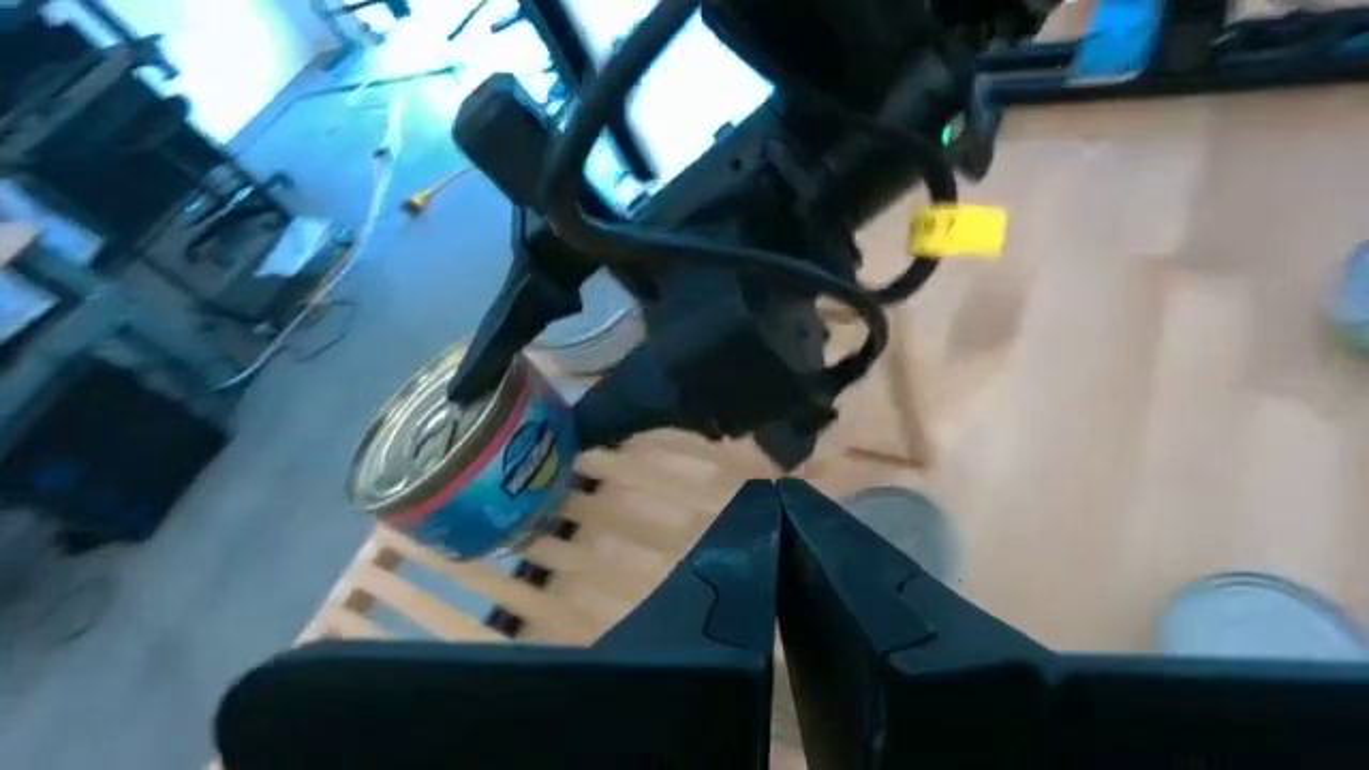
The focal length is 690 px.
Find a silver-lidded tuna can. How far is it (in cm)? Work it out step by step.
Pixel: (463, 471)
Endpoints: (420, 539), (529, 362)
Apparent size = √((529 - 420)² + (539 - 362)²) = 208 px
Real size ≈ 7.3 cm
Distance from the camera = focal length · real size / apparent size = 690 · 7.3 / 208 = 24.2 cm
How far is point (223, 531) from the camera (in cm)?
208.3
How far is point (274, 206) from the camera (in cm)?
315.5
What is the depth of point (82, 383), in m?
2.058
